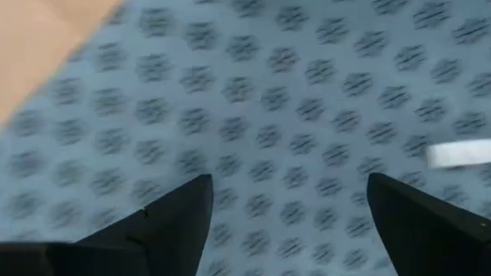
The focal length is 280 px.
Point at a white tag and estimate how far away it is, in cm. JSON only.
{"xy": [482, 153], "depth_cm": 13.1}
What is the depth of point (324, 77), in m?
0.124
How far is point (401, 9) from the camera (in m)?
0.122
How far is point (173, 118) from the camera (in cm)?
12.4
